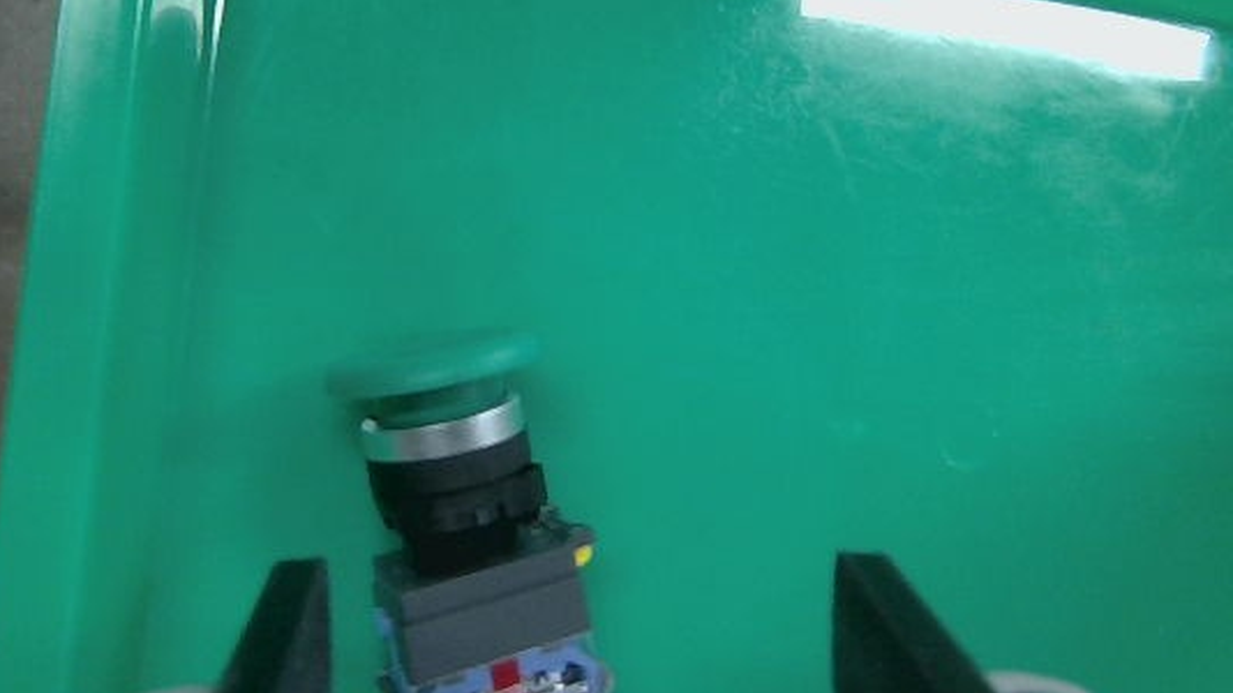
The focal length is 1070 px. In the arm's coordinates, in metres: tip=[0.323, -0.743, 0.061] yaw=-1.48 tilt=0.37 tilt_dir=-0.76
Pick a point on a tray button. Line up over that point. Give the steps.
Tray button: pixel (460, 527)
Where the gripper would land: (525, 575)
Offset right in the picture: about -0.011 m
Offset up in the picture: about 0.008 m
Picture right, in the arm's axes = (cos(yaw), sin(yaw)) = (cos(-1.48), sin(-1.48)) = (0.091, -0.996)
Picture up, in the arm's axes = (-sin(yaw), cos(yaw)) = (0.996, 0.091)
Move = offset right * picture right + offset up * picture up = -0.011 * (0.091, -0.996) + 0.008 * (0.996, 0.091) = (0.007, 0.012) m
Target = tip + move = (0.323, -0.743) + (0.007, 0.012) = (0.330, -0.731) m
Distance to move = sqrt(0.007^2 + 0.012^2) = 0.014 m
Lined up before moving (within 0.02 m)? 0.014 < 0.02, so yes
